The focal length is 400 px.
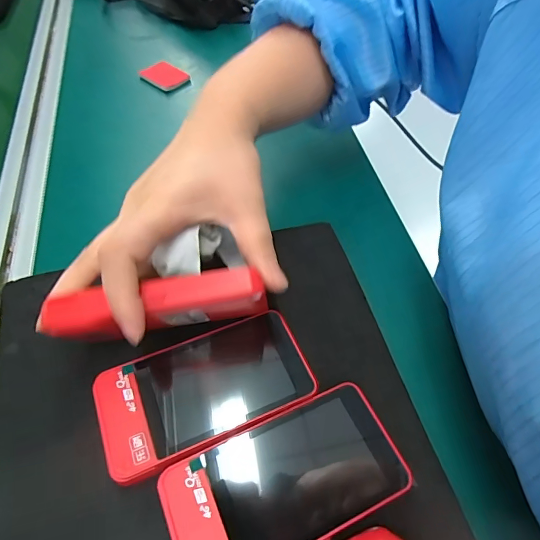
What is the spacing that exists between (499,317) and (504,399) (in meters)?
0.034

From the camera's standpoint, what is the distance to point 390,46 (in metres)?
0.290

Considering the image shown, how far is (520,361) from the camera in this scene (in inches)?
6.06

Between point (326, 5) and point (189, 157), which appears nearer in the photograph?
point (189, 157)

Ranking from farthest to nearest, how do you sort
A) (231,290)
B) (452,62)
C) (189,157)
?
(452,62) → (189,157) → (231,290)

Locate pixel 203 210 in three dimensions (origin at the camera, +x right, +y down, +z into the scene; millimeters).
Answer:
(-37, -33, 226)

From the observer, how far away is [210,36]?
531 millimetres

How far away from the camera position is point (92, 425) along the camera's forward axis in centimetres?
23.8

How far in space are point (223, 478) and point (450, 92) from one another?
1.318 ft

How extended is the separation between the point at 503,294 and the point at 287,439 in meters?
0.330

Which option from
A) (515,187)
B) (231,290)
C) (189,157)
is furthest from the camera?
(189,157)

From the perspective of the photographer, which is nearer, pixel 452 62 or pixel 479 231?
pixel 479 231

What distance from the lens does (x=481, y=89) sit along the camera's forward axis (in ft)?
0.626

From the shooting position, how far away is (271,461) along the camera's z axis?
42.3 centimetres

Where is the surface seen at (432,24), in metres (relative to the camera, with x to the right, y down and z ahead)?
(0.110, -0.167, 0.274)

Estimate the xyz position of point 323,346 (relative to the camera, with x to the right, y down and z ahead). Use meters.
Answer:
(0.035, 0.051, 0.268)

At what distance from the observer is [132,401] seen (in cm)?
22.1

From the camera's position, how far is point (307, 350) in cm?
26.7

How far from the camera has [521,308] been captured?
0.155m

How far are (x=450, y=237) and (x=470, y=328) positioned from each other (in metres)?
0.049

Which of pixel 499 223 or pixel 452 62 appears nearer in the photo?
pixel 499 223

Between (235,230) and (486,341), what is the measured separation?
5.36 inches

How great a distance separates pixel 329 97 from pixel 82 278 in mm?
216
